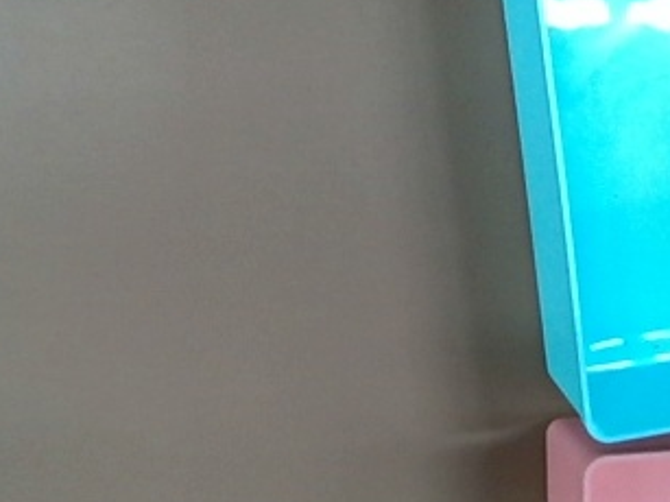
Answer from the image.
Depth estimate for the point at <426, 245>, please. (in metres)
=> 0.604 m
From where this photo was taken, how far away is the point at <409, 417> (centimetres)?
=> 61.9 cm
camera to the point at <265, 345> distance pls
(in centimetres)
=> 60.4 cm
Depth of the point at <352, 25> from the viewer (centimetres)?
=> 58.2 cm
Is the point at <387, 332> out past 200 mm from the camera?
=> yes
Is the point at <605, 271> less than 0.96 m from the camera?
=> yes
